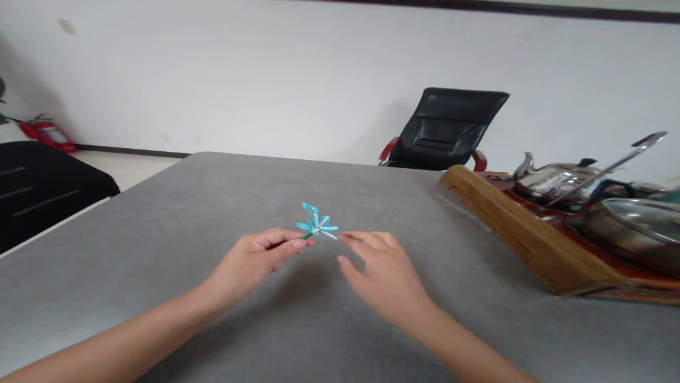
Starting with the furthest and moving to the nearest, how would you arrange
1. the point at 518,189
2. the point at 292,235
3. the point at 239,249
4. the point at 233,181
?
the point at 518,189 > the point at 233,181 > the point at 292,235 > the point at 239,249

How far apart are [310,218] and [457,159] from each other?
172.8 centimetres

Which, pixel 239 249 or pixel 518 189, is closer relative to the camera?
pixel 239 249

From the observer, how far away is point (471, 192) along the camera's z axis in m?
0.579

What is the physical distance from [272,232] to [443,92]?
171.4cm

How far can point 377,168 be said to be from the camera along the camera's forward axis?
74.7cm

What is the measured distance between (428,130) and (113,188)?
77.42 inches

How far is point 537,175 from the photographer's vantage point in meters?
0.553

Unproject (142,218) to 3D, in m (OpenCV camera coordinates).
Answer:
(-0.443, 0.079, 0.361)

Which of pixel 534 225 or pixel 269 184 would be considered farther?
pixel 269 184

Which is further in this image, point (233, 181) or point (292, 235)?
point (233, 181)

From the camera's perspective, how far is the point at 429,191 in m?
0.639

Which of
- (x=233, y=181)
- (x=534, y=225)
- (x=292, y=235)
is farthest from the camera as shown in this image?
(x=233, y=181)

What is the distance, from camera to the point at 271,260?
195 mm

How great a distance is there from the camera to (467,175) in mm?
621

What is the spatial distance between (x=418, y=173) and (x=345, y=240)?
586 millimetres

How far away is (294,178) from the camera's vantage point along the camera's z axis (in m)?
0.597

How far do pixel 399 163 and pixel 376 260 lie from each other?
174.8 cm

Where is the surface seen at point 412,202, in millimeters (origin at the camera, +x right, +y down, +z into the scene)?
(200, 43, 564)

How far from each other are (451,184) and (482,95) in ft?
3.971

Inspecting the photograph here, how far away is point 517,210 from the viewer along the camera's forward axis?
18.81 inches

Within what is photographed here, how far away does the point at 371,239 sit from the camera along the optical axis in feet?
0.879

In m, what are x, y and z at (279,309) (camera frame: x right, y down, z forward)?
(-0.086, 0.219, 0.253)
